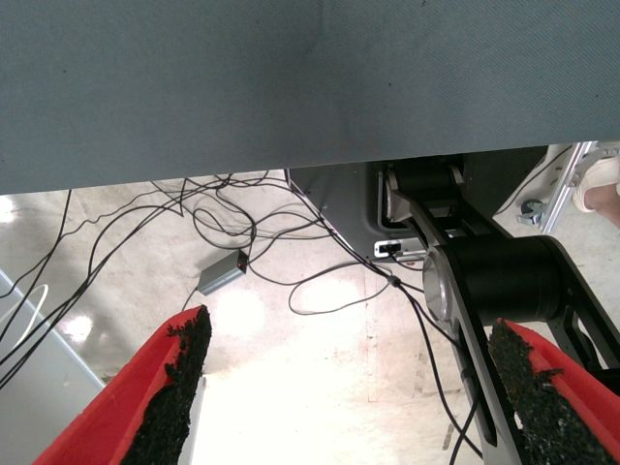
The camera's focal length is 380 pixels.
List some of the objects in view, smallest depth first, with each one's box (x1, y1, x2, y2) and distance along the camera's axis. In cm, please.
- gray fabric panel: [0, 0, 620, 193], 18.4 cm
- metal stand: [517, 141, 620, 234], 114.0 cm

